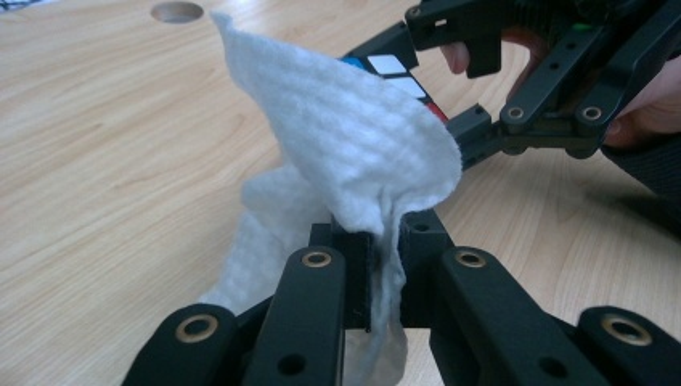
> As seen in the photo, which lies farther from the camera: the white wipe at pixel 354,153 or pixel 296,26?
The farther one is pixel 296,26.
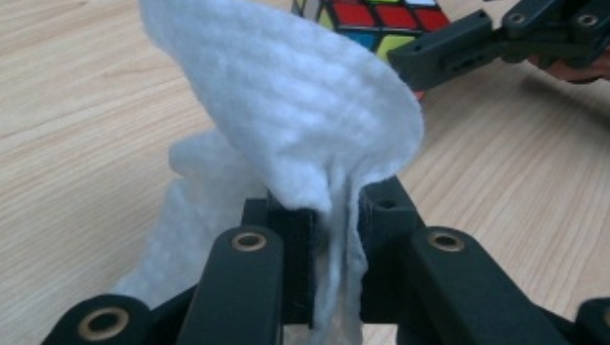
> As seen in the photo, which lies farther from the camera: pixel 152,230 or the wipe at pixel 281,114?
The farther one is pixel 152,230.
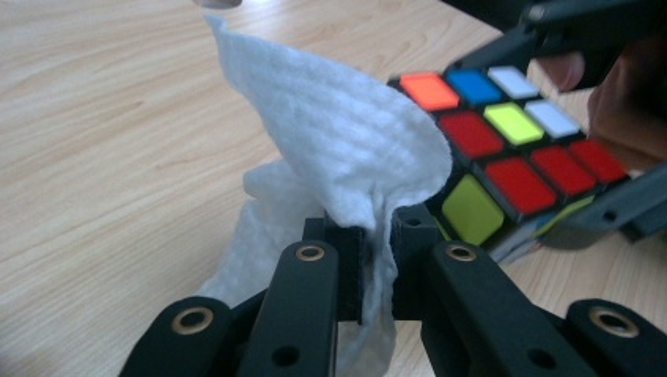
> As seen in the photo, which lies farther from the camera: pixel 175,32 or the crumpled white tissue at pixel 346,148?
The farther one is pixel 175,32.
